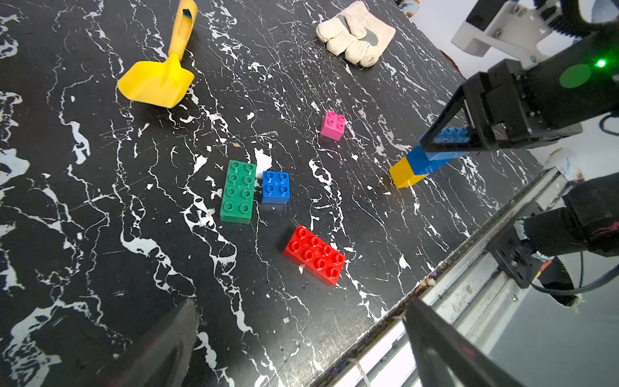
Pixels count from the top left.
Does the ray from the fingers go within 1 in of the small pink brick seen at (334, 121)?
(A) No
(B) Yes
(A) No
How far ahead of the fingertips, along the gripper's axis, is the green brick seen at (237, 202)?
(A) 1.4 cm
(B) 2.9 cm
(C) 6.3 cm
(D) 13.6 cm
(D) 13.6 cm
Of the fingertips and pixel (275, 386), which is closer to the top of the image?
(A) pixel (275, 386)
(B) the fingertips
(B) the fingertips
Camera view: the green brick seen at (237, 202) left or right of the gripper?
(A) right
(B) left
(B) left
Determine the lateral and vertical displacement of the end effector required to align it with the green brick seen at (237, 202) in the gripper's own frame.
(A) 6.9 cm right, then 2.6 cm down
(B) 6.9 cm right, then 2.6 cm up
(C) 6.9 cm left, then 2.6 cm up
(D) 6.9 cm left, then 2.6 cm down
(D) 6.9 cm left, then 2.6 cm down
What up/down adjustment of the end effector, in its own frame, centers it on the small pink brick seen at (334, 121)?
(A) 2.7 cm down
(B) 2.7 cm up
(B) 2.7 cm up
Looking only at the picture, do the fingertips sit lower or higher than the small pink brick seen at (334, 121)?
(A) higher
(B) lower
(B) lower
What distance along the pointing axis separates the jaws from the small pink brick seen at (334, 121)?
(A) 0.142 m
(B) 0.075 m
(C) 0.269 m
(C) 0.269 m
